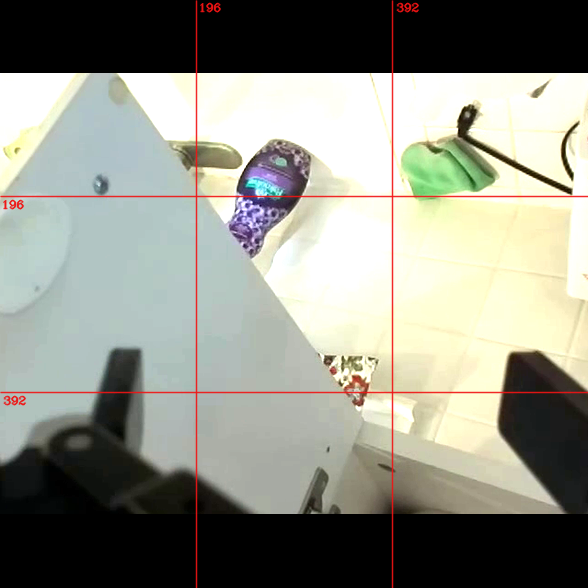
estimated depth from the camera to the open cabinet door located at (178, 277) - 35.3 cm.
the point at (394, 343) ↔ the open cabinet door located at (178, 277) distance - 63.8 cm.
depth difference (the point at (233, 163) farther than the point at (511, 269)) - 24.4 cm.
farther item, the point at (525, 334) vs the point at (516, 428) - The point at (525, 334).
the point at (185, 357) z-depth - 36.8 cm.
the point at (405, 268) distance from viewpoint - 101.9 cm.
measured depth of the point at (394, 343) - 95.5 cm.
